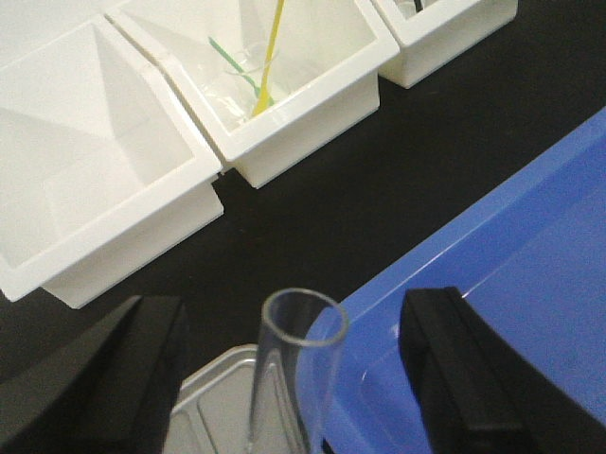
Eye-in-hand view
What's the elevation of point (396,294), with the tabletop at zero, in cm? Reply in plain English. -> It's 2.9 centimeters up.
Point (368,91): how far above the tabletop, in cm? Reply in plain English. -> Its height is 2.6 centimeters.
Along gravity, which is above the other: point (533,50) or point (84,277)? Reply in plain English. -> Point (84,277) is higher.
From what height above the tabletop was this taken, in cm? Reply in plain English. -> The camera is at 23.5 centimeters.
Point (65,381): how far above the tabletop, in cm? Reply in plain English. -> It's 17.7 centimeters up.
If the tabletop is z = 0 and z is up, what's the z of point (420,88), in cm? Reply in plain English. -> Its height is 0.0 centimeters.
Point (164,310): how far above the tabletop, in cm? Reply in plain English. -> Its height is 15.7 centimeters.
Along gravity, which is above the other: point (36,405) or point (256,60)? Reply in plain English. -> It's point (36,405).
